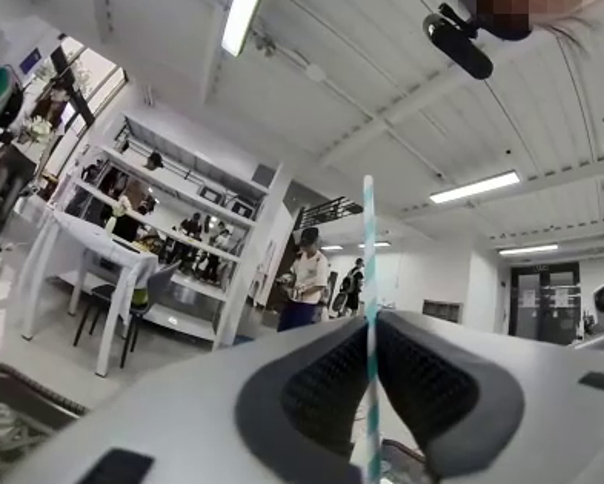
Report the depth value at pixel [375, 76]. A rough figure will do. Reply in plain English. From the lens, pixel [375, 76] is about 158 cm away.
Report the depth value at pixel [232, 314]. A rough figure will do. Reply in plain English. From the lens, pixel [232, 314] is about 239 cm away.
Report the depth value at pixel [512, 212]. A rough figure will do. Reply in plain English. From the lens, pixel [512, 212] is about 258 cm away.
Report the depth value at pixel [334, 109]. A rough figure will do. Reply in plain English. From the lens, pixel [334, 109] is about 215 cm away.
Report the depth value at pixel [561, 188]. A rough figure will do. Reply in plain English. From the lens, pixel [561, 188] is about 154 cm away.
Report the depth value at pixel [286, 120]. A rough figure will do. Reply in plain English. From the lens, pixel [286, 120] is about 258 cm away.
